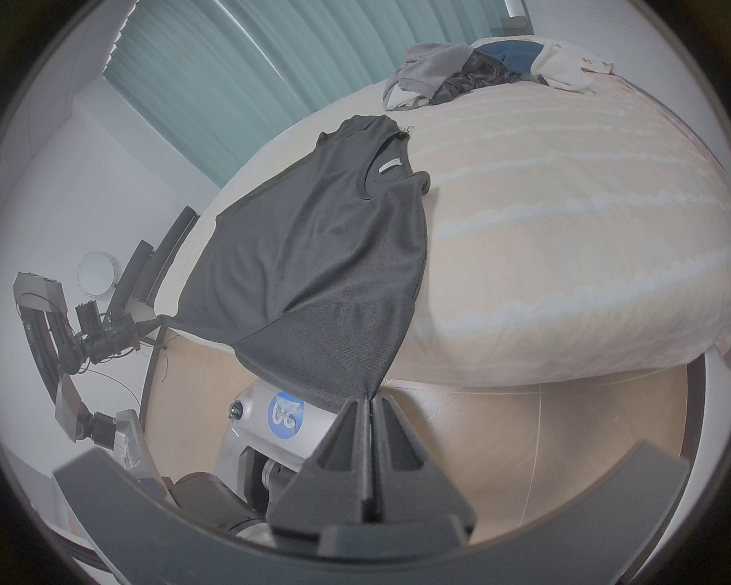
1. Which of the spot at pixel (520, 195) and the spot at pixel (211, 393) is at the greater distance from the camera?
The farther one is the spot at pixel (211, 393).
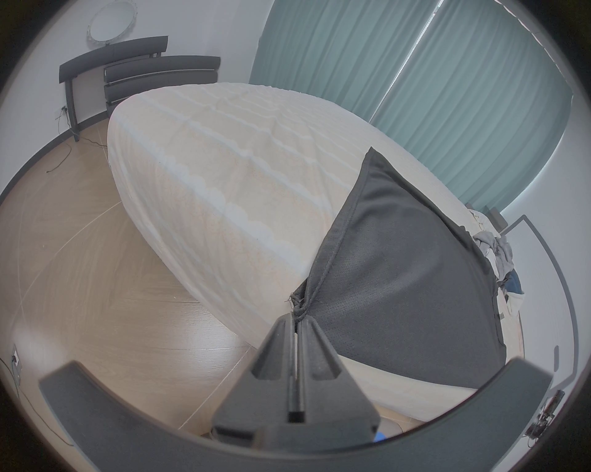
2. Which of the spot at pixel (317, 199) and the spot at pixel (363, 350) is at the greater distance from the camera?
The farther one is the spot at pixel (317, 199).
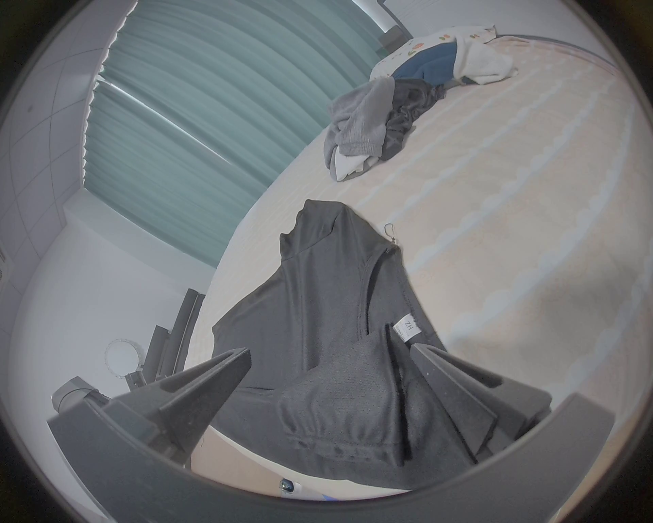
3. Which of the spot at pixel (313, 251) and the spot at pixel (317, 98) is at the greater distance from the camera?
The farther one is the spot at pixel (317, 98).
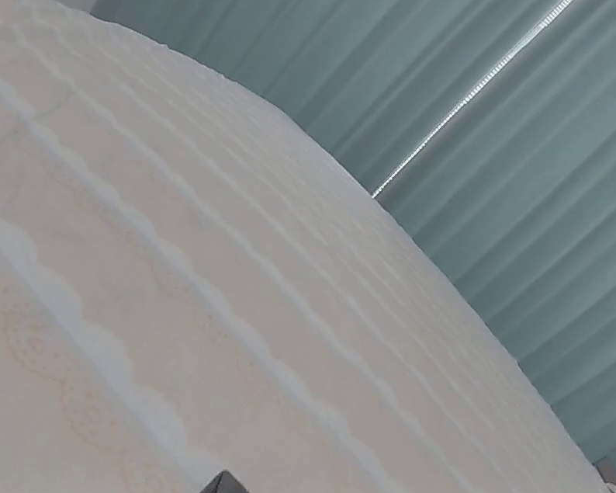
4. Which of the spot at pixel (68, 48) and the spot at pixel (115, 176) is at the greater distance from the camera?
The farther one is the spot at pixel (68, 48).
